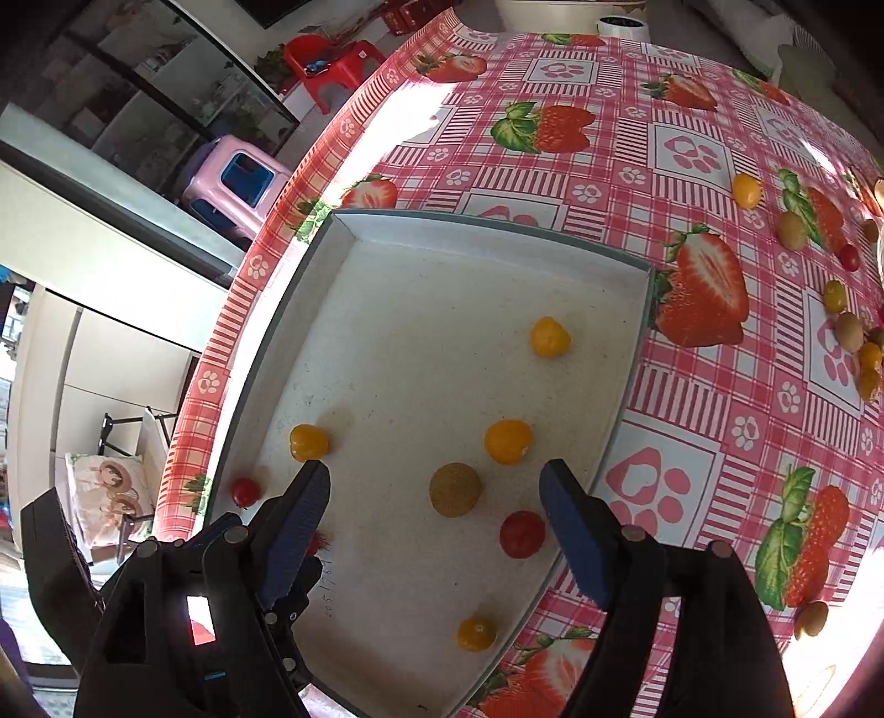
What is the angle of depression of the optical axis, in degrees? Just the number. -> 63
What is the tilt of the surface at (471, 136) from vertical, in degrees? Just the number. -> 90
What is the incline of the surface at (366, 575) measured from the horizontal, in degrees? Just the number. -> 1
